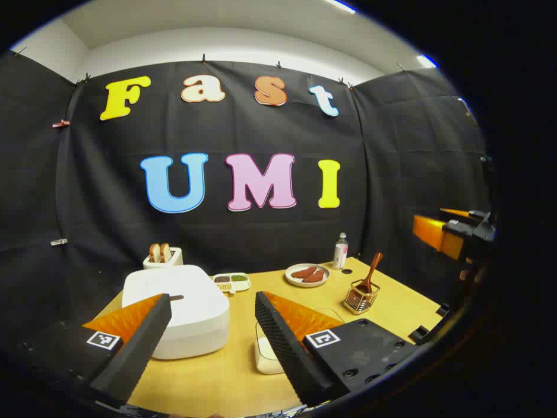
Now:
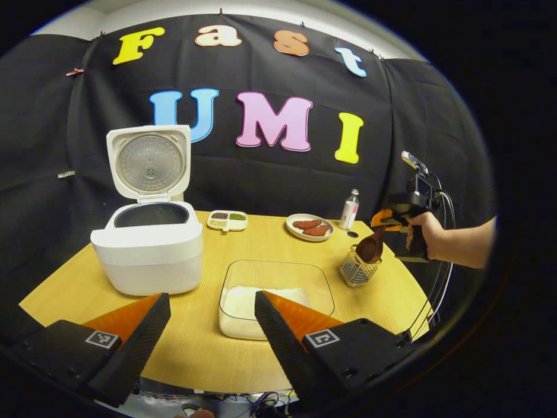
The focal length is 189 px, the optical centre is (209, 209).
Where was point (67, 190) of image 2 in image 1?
[62, 260]
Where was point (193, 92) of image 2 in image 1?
[183, 158]
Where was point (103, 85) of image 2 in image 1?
[91, 143]
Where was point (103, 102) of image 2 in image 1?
[91, 163]
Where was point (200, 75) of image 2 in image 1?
[189, 137]
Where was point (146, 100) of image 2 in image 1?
[137, 165]
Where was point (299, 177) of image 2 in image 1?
[289, 231]
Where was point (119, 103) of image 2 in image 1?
[108, 167]
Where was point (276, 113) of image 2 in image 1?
[262, 173]
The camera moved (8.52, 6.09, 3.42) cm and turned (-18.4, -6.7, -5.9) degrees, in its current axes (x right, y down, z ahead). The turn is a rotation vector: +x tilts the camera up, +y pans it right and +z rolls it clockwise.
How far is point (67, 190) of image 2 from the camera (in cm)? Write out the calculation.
Same point in image 1: (62, 260)
Lens distortion: too large to triangulate
Depth by eye ~ 82.9 cm
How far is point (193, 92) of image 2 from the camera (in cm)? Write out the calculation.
Same point in image 1: (183, 158)
Lens distortion: too large to triangulate
Depth by eye ~ 70.6 cm
